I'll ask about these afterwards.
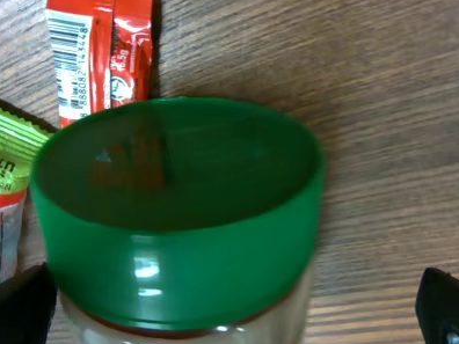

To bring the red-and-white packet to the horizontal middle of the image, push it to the right.
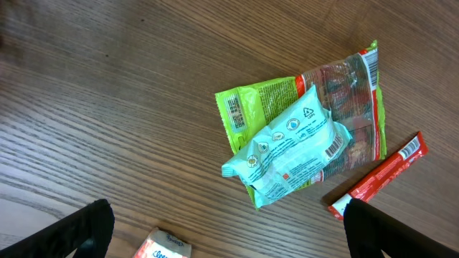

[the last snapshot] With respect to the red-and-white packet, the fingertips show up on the left side of the frame.
